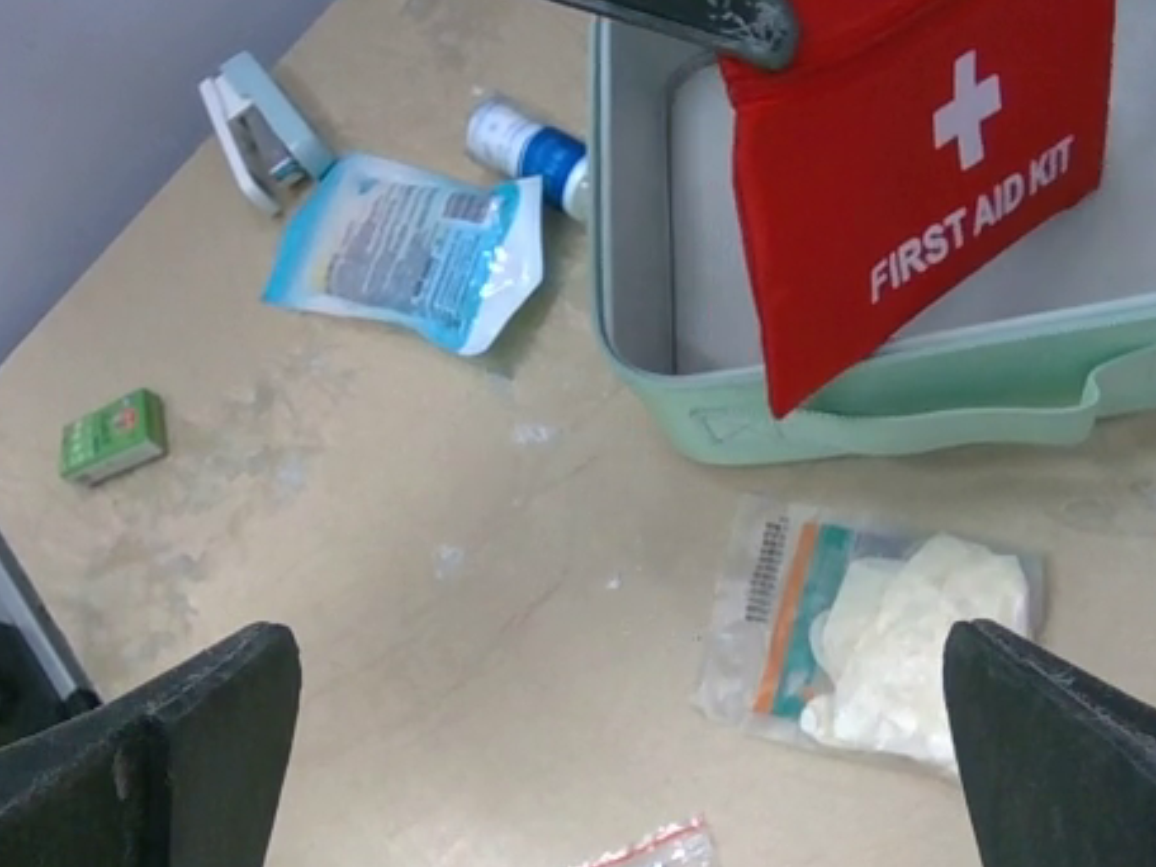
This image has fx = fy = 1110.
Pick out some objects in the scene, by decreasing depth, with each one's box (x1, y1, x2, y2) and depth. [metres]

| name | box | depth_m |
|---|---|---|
| white plastic clip | [200, 53, 335, 215] | 0.609 |
| small green box | [58, 388, 167, 487] | 0.586 |
| blue white packet | [264, 152, 545, 355] | 0.540 |
| white blue bottle | [464, 96, 591, 221] | 0.539 |

